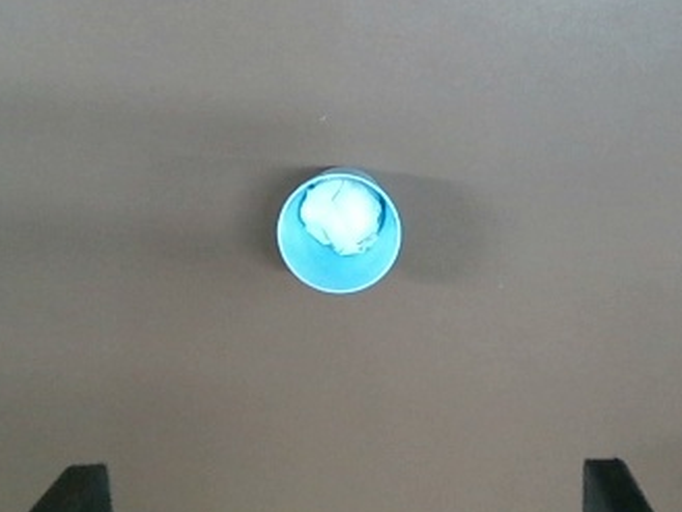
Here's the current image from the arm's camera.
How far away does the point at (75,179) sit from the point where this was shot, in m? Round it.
0.59 m.
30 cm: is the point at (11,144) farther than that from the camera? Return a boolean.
True
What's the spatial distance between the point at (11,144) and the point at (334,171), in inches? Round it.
9 in.
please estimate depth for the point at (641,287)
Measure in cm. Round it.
58 cm.
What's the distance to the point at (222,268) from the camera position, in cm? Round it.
60 cm.
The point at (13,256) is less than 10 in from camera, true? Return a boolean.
False
